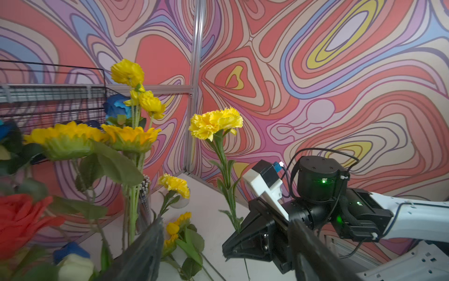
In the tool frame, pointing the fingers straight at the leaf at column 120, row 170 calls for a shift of 16.8 centimeters to the left and 6.8 centimeters down.
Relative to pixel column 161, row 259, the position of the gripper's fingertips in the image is higher.
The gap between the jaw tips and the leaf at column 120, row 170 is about 22.9 centimeters.
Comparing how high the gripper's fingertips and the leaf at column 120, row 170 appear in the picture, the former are lower.
